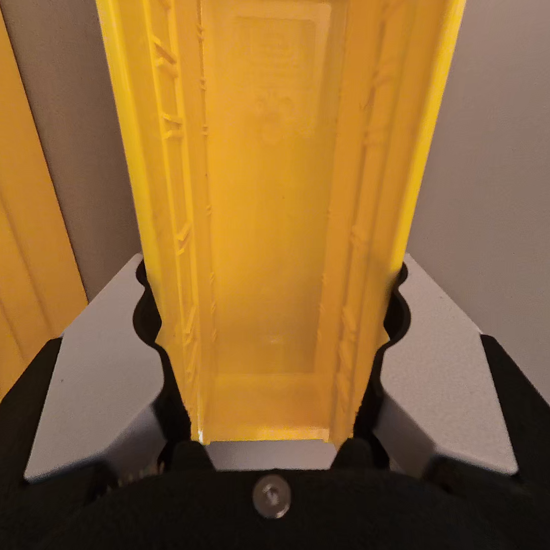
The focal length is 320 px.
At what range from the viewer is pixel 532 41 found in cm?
17.4

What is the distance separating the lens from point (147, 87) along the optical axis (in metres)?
0.11

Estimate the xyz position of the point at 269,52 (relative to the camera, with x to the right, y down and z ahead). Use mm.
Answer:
(-3, -120, 173)

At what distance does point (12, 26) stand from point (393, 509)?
0.870 ft

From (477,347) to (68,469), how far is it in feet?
0.30

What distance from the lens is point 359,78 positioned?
150 millimetres

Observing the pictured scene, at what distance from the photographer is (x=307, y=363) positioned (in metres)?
0.25

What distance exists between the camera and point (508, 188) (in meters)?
0.21

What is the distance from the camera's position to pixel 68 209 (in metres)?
0.22

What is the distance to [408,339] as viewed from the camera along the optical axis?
0.08 meters

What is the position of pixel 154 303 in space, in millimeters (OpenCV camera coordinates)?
(-39, 9, 107)

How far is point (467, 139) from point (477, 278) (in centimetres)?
10.2

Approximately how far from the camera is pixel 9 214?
0.17 m

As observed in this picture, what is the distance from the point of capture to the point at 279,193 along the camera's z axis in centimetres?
20.5

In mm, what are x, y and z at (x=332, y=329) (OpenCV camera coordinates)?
(35, 34, 200)
